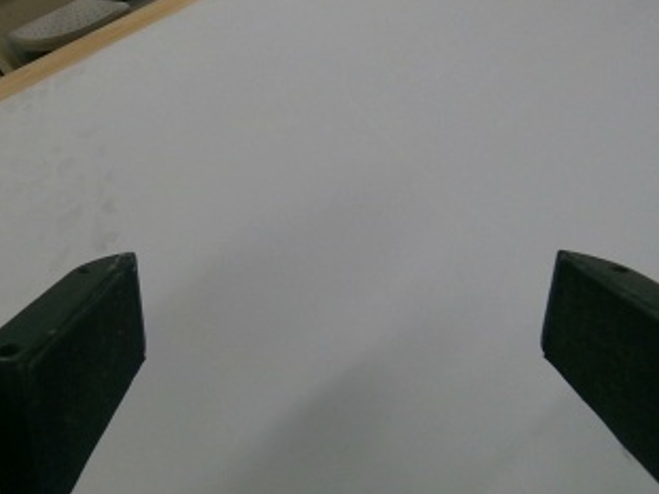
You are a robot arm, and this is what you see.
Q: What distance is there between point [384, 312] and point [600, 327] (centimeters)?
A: Around 8.6 cm.
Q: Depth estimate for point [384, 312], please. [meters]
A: Estimated at 0.163 m.
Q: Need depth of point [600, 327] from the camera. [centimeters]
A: Approximately 8.2 cm.
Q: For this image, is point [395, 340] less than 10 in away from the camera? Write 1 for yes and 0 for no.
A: 1
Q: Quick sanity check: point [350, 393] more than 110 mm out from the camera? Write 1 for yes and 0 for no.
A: 1
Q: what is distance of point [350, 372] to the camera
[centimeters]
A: 15.2 cm or so.
